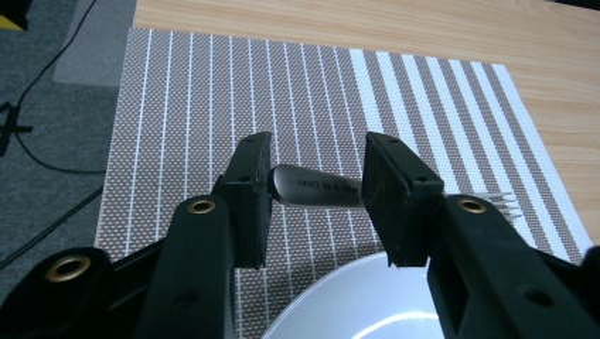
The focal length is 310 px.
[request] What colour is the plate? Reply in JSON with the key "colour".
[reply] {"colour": "white"}
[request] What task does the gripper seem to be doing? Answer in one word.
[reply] Grasping
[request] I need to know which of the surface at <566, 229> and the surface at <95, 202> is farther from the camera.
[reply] the surface at <95, 202>
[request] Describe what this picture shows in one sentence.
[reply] A black two-fingered gripper is around the handle of a metal utensil above a striped placemat, with a white plate nearby on a wooden table.
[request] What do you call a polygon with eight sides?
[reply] An octagon
